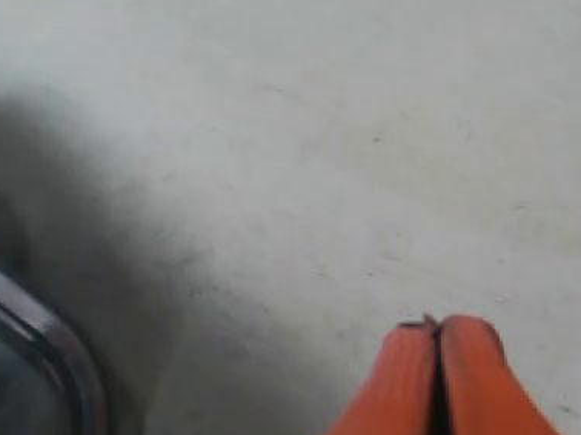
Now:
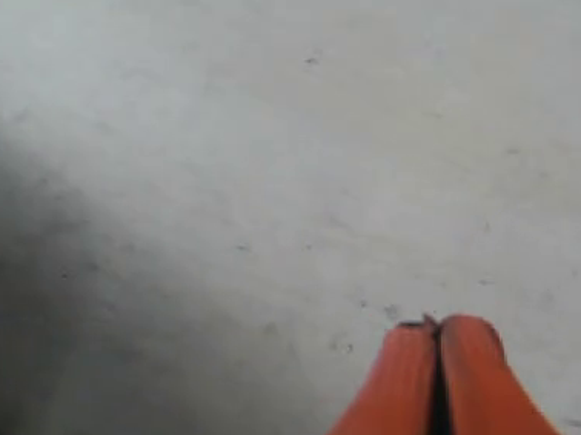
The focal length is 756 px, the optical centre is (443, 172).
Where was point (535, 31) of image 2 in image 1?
[537, 122]
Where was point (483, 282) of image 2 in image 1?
[499, 301]
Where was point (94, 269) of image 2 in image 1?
[213, 289]
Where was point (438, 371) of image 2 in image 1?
on the gripper
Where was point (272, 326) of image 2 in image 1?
[343, 333]
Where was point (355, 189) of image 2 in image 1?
[406, 233]
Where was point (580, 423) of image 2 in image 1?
[570, 409]
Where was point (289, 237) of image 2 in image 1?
[357, 267]
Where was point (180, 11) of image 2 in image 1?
[284, 105]
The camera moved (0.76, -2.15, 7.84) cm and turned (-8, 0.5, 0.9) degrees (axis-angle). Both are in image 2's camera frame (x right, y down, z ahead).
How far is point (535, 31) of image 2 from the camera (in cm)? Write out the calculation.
In image 1: (537, 122)
Lens distortion: small
Corrected for the turn = (537, 122) rotated by (8, -0.5, -0.9) degrees = (530, 13)
Parallax in y = 13 - 31 = -18 px
Pixels from centre = 13 - 172 = -159 px
Depth = (focal length × move down - pixels from centre × move ahead) / parallax = (756 × (-2.15) - (-159) × 7.84) / (-18) = (-1625.4 - (-1246.56)) / (-18) = -378.84 / (-18) = 21.0 cm
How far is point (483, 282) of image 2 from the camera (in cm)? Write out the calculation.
In image 1: (499, 301)
Lens distortion: small
Corrected for the turn = (499, 301) rotated by (8, -0.5, -0.9) degrees = (493, 193)
Parallax in y = 193 - 282 = -89 px
Pixels from centre = 193 - 172 = 21 px
Depth = (focal length × move down - pixels from centre × move ahead) / parallax = (756 × (-2.15) - 21 × 7.84) / (-89) = (-1625.4 - 164.64) / (-89) = -1790.04 / (-89) = 20.1 cm
